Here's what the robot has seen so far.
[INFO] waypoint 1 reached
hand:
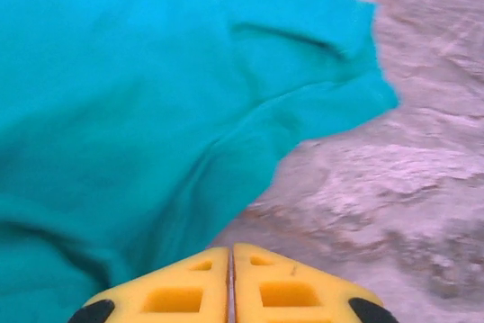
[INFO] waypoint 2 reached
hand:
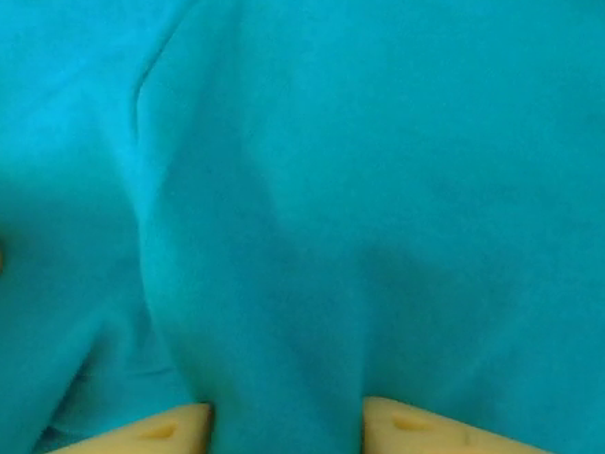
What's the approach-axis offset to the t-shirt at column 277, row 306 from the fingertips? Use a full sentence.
Looking down the gripper's axis, the fingertips are behind the t-shirt at column 277, row 306 by 0.5 in.

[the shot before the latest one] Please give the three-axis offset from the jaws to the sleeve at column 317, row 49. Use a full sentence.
The fingertips will meet the sleeve at column 317, row 49 after a gripper-frame move of 2.7 in to the right, 0.5 in up and 7.8 in forward.

